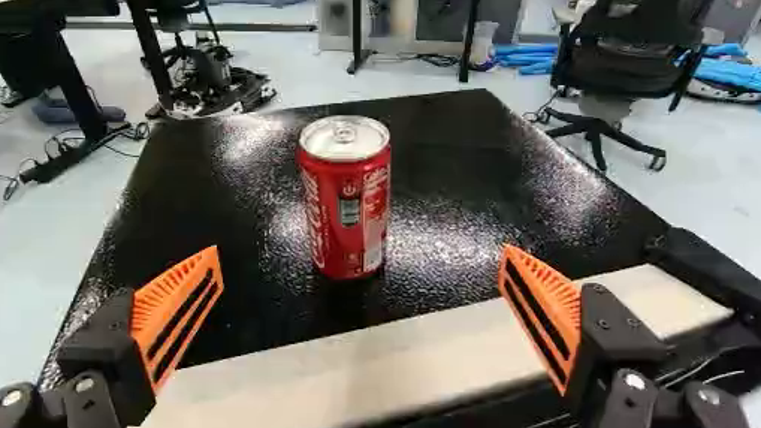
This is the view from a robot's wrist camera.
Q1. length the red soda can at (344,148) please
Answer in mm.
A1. 113

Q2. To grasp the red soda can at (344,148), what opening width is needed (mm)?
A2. 54

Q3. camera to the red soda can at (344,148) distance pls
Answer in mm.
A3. 208

